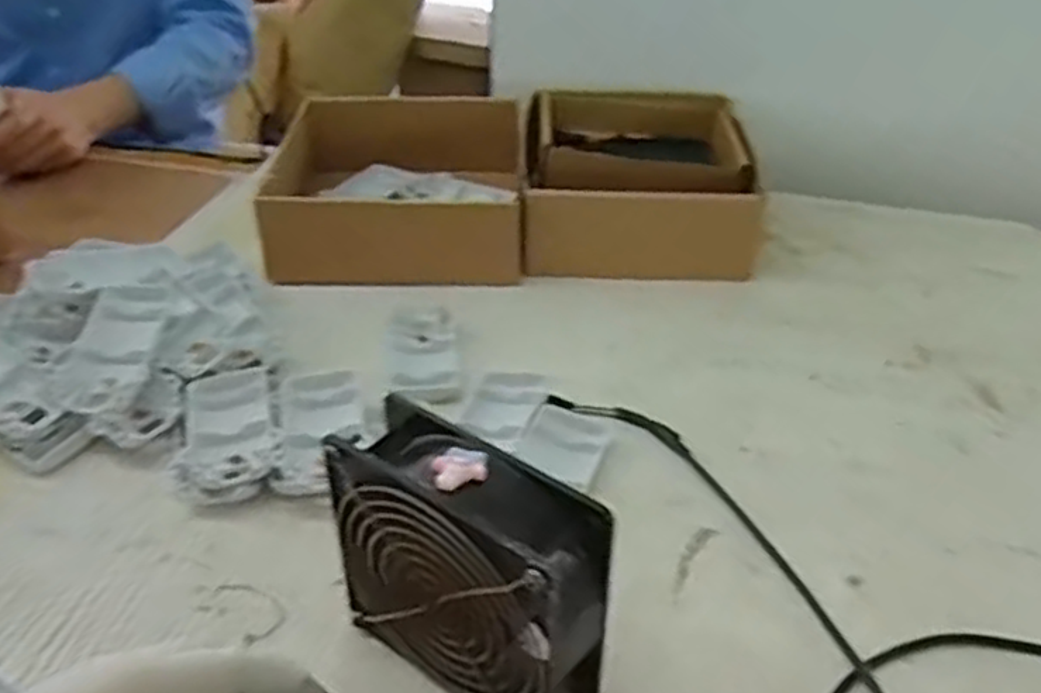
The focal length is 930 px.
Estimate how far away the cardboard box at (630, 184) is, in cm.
76.4
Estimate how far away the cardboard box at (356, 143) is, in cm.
73.5
